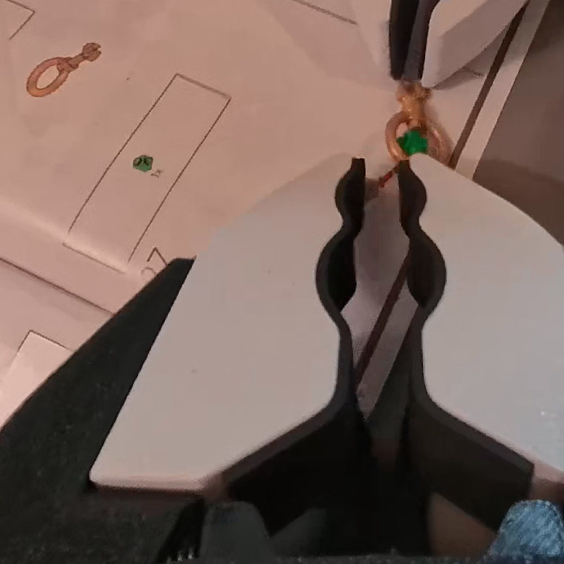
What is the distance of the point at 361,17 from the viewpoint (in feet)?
0.456

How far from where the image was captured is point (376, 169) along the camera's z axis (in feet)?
0.498

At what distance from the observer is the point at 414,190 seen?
4.40 inches

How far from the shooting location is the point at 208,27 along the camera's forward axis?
0.164 m

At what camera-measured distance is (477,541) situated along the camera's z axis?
0.461 ft

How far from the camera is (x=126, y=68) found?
0.166m

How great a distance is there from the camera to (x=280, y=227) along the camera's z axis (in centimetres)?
10.3

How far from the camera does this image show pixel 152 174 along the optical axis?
16.1 centimetres

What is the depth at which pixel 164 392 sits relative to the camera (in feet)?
0.261
